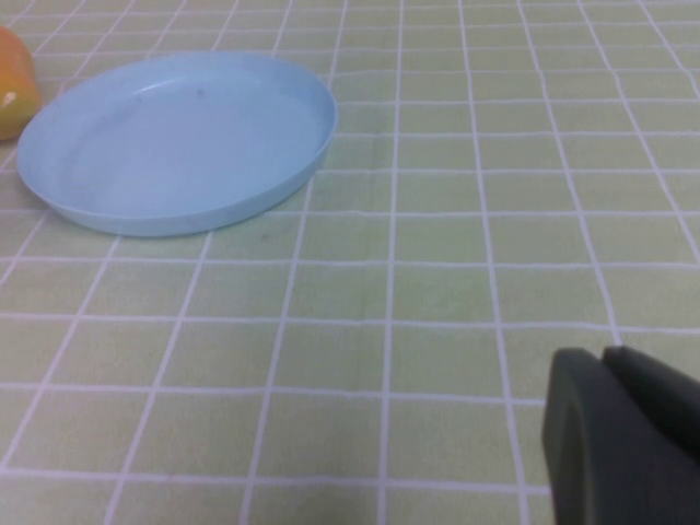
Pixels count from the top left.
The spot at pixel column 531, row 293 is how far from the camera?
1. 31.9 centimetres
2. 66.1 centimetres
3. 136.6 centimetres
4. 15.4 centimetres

1

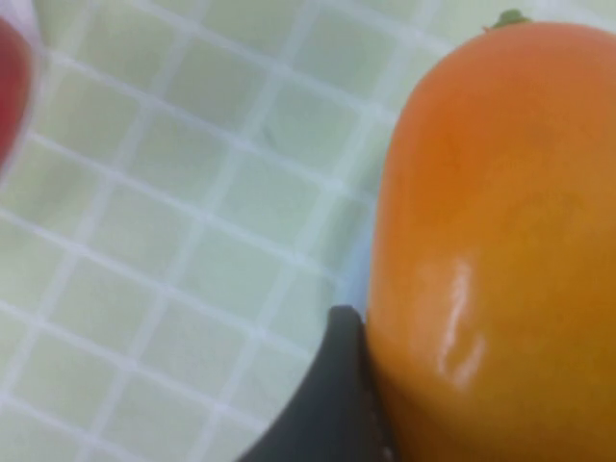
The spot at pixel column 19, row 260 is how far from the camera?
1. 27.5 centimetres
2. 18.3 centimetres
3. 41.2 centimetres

1

